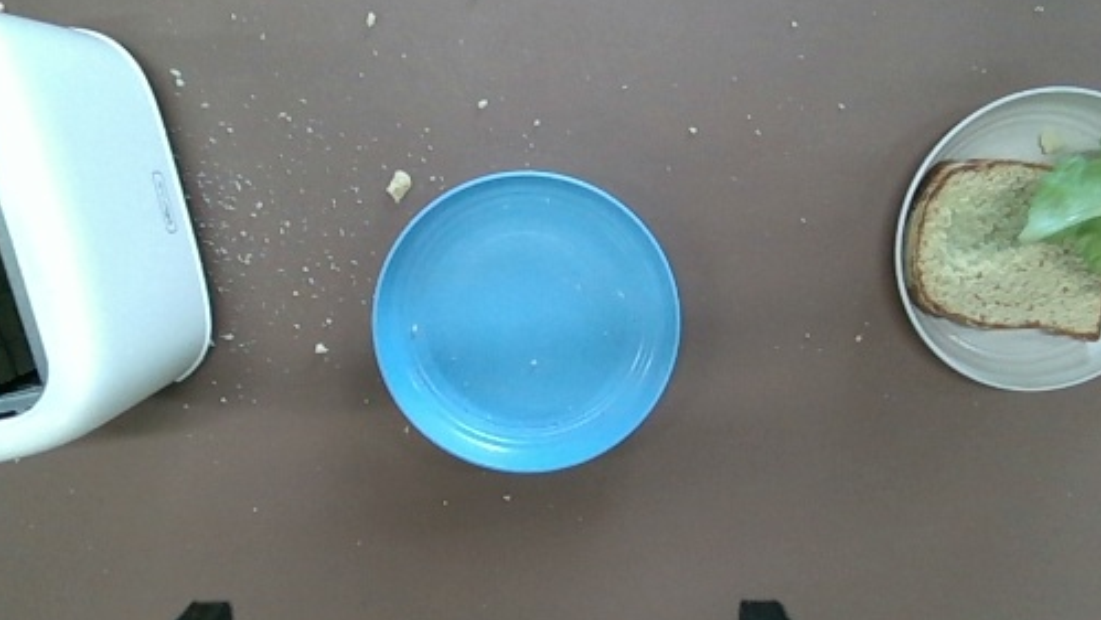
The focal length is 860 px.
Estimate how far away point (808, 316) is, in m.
0.57
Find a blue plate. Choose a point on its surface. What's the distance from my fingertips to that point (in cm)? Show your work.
Where the fingertips would meet: at (489, 619), depth ≈ 16.4 cm
Blue plate: at (528, 296), depth ≈ 56.4 cm
Forward = object depth − fingertip depth = 56.4 − 16.4 = 40.0 cm
Right of the fingertips ≈ 0.0 cm
Down from the fingertips ≈ -6.2 cm
Distance = √(forward² + right² + down²) = √(40.0² + 0.0² + (-6.2)²) = 40.5 cm
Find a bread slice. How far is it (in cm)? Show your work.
Pixel: (974, 274)
Opposite edges: (907, 233), (1075, 253)
Span in the image = √((1075 − 907)² + (253 − 233)²) = 169 px
Real span ≈ 11.1 cm
Distance = focal length × real span ÷ span in the image = 860 × 11.1 ÷ 169 = 56.5 cm
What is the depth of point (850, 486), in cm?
59.5
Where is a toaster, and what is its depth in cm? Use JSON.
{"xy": [14, 137], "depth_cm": 39.2}
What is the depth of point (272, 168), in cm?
55.2
